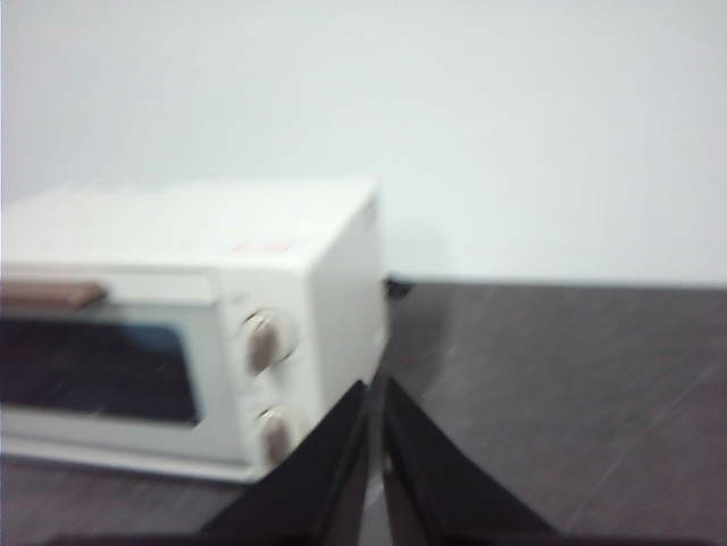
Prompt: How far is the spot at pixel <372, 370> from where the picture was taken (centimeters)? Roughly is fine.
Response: Approximately 49 centimeters

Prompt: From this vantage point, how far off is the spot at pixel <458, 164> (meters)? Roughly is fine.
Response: Approximately 0.69 meters

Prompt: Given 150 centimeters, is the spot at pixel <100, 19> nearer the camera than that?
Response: Yes

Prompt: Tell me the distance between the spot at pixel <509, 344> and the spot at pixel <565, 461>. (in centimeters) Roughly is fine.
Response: Approximately 18 centimeters

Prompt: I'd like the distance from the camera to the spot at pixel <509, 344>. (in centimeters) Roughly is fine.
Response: Approximately 59 centimeters

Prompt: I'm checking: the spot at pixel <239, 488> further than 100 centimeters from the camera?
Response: No

